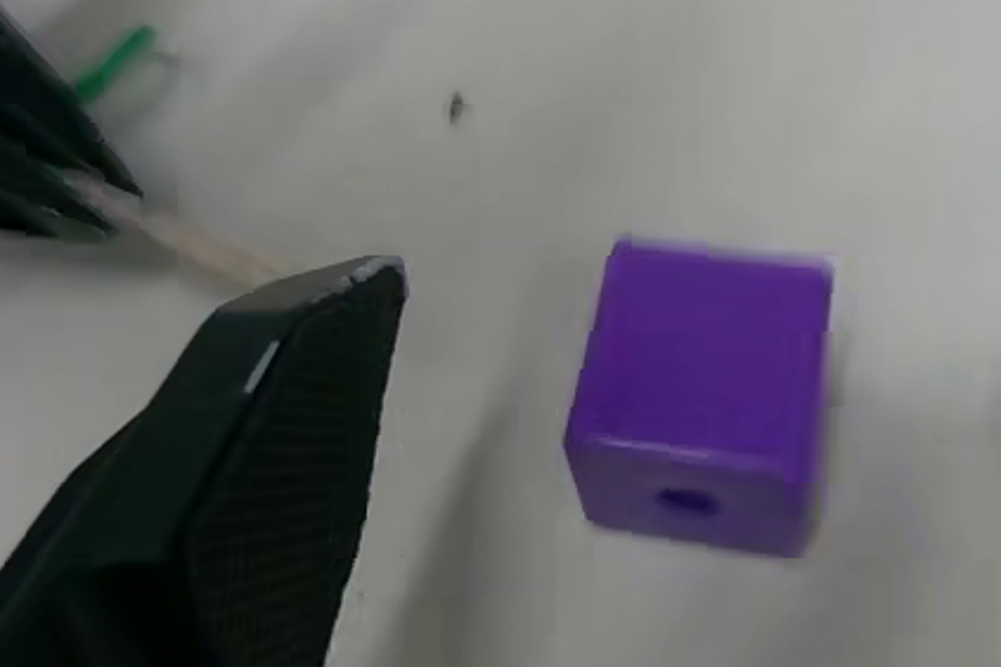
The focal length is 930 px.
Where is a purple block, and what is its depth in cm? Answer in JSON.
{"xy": [699, 391], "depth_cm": 10.4}
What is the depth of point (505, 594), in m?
0.118
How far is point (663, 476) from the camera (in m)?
0.105
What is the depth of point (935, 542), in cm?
11.5
